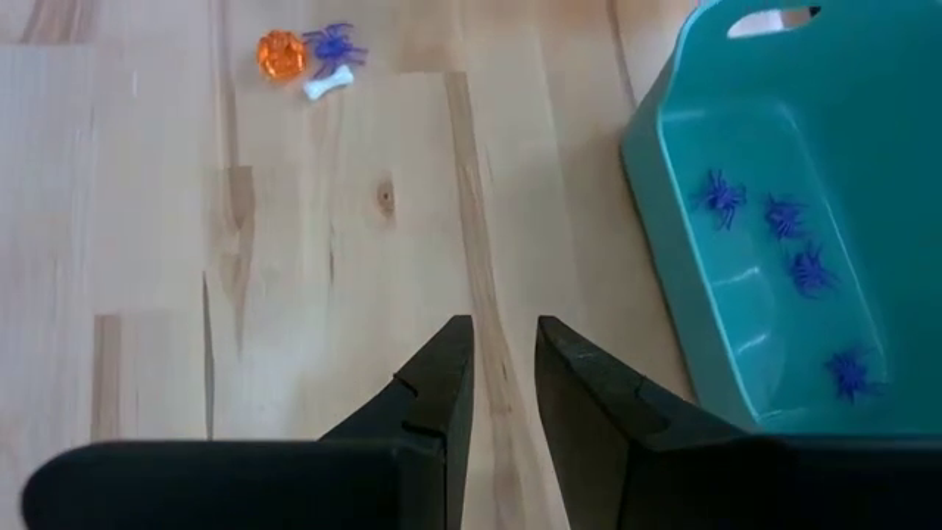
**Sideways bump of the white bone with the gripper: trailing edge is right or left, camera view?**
right

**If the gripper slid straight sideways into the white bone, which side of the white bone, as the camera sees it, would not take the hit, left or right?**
left

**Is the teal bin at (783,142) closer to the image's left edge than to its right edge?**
no

